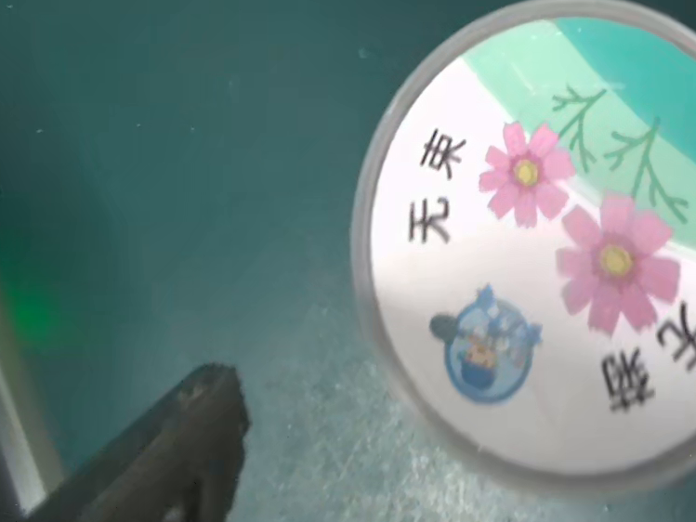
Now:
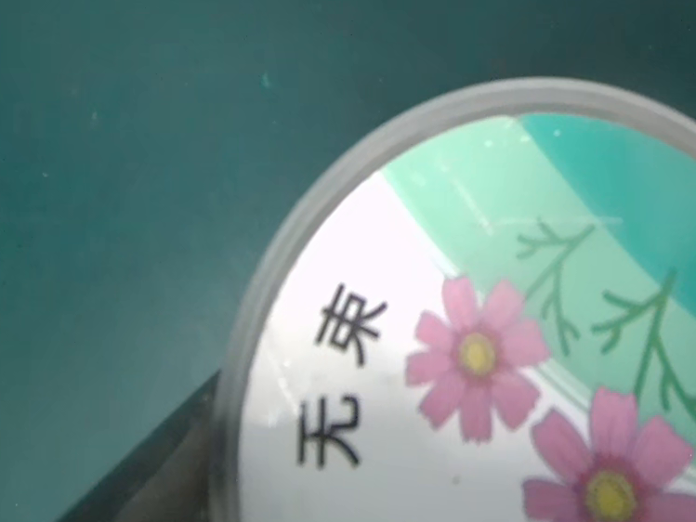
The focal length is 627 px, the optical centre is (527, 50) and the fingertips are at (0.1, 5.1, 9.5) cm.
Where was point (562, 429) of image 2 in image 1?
[583, 218]
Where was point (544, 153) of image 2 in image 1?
[571, 43]
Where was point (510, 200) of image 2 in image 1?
[548, 73]
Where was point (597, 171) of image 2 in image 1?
[607, 54]
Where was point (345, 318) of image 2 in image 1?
[439, 149]
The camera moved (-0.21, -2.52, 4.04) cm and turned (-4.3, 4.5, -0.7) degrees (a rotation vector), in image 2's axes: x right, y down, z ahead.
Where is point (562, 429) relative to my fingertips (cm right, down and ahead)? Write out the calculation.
Same point in image 1: (583, 218)
Lens distortion: small
Without the rotation = (583, 218) rotated by (4.3, -4.5, 0.7) degrees = (531, 168)
Shift in y = 168 - 429 = -261 px
Pixels from centre = 168 - 50 = 118 px
Depth = (focal length * move down - pixels from centre * move ahead) / shift = (627 * (-2.52) - 118 * 4.04) / (-261) = (-1580.04 - 476.72) / (-261) = -2056.76 / (-261) = 7.9 cm
Right of the camera ≈ 0.4 cm
Down from the camera ≈ 4.5 cm
Offset = (right, down, depth) - fingertips = (0.4, 4.5, 7.9) - (0.1, 5.1, 9.5) = (0.3, -0.6, -1.6) cm
Between the fingers? maybe
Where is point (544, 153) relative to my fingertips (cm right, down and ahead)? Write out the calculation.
Same point in image 1: (571, 43)
Lens distortion: small
Without the rotation = (571, 43) rotated by (4.3, -4.5, 0.7) degrees = (522, -4)
Shift in y = -4 - 153 = -157 px
Pixels from centre = -4 - 50 = -54 px
Depth = (focal length * move down - pixels from centre * move ahead) / shift = (627 * (-2.52) - (-54) * 4.04) / (-157) = (-1580.04 - (-218.16)) / (-157) = -1361.88 / (-157) = 8.7 cm
Right of the camera = (x - centre x) * depth / focal length = (544 - 527) * 8.7 / 627 = 0.2 cm
Down from the camera = (y - centre y) * depth / focal length = (153 - 50) * 8.7 / 627 = 1.4 cm
Offset = (right, down, depth) - fingertips = (0.2, 1.4, 8.7) - (0.1, 5.1, 9.5) = (0.1, -3.7, -0.8) cm
Between the fingers? no
